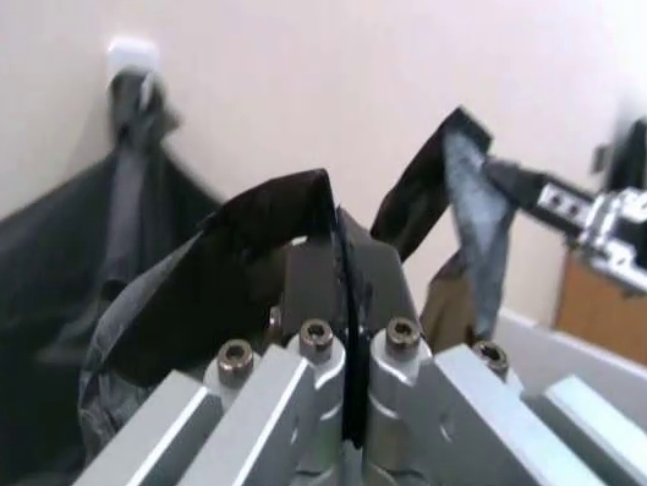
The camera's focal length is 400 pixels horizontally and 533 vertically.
Please determine whether the surface at x=388, y=3 is closer to the camera than the surface at x=520, y=442. (Y/N)
Answer:
N
Could you tell me how far apart the surface at x=72, y=362 and the surface at x=54, y=4 really are?
Answer:
245mm
Distance of the surface at x=115, y=100 from the lens?
Answer:
385mm
Could you estimate how far the surface at x=130, y=14 is from the camera?
Answer:
385mm
Can you measure the surface at x=130, y=14 to the surface at x=388, y=3?
Answer:
433mm
Distance, the surface at x=64, y=67 to the surface at x=520, y=442?
Answer:
424mm
depth of the surface at x=54, y=4
Answer:
336mm
